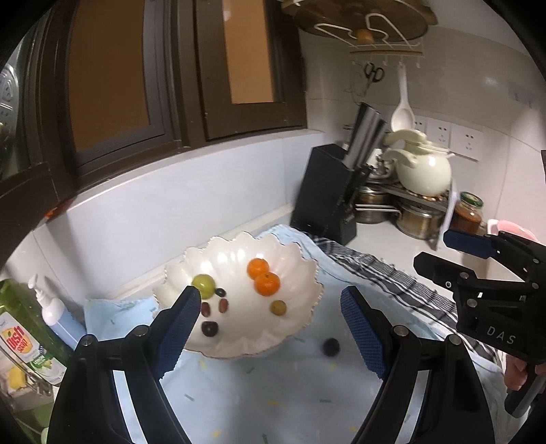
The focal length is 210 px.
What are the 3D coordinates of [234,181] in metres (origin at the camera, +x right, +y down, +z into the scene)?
(-0.080, -0.114, 0.453)

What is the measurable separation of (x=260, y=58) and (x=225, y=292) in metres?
0.611

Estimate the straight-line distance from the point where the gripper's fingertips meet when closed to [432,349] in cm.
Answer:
10.0

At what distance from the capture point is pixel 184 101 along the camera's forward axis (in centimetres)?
36.4

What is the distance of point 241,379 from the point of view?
0.805 ft

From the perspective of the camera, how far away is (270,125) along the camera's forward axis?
53.7 cm

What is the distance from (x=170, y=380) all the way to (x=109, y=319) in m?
0.201

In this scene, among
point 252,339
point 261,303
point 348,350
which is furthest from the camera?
point 261,303

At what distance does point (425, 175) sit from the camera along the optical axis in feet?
1.254

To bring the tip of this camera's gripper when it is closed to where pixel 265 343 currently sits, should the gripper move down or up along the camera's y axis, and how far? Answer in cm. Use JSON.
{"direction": "down", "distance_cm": 12.8}

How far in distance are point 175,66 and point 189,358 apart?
1.897 feet

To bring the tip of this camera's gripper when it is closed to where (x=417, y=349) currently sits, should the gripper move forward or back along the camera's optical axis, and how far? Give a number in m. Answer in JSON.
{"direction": "back", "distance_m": 0.075}

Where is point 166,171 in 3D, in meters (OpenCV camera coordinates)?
(-0.192, -0.111, 0.341)

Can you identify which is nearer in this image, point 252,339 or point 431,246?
point 252,339

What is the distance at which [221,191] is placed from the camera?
1.449 ft

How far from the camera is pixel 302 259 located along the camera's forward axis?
382 mm

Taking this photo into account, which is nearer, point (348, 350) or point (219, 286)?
point (348, 350)

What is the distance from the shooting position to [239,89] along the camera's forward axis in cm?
44.7

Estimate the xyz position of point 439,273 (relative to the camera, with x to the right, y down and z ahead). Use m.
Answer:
(0.119, 0.029, 0.111)

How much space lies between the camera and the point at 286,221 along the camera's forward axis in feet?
1.930

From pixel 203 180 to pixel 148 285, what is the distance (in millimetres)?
248

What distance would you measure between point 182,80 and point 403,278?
639 mm

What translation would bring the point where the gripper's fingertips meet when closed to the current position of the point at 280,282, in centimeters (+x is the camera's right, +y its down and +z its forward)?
(2.0, 6.1, 26.6)

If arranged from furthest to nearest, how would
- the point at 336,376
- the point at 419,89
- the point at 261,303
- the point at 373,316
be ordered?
the point at 419,89, the point at 261,303, the point at 336,376, the point at 373,316

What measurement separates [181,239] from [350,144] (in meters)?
0.388

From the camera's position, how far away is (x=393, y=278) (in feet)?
1.257
